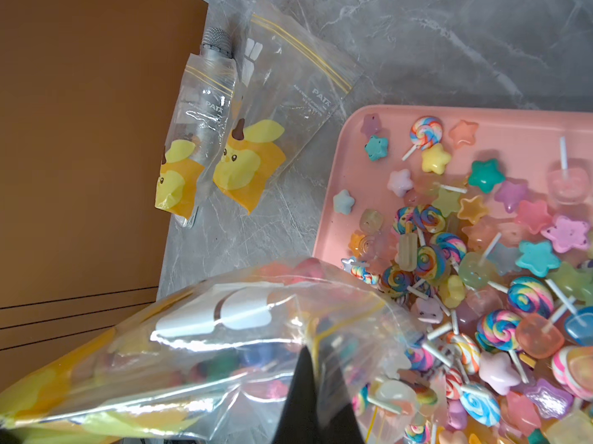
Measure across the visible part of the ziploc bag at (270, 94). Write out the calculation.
Physical size ≈ 19.2 cm
Edges: (213, 180), (311, 34)
Size in the image = √((311 - 213)² + (180 - 34)²) = 176 px
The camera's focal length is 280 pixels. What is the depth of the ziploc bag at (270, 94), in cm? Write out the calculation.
Distance = focal length × physical size / size in the image = 280 × 19.2 / 176 = 30.5 cm
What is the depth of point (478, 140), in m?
0.218
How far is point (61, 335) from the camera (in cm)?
53.0
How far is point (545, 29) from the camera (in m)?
0.201
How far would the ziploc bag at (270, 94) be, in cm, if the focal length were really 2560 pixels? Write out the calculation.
Distance = focal length × physical size / size in the image = 2560 × 19.2 / 176 = 279.3 cm
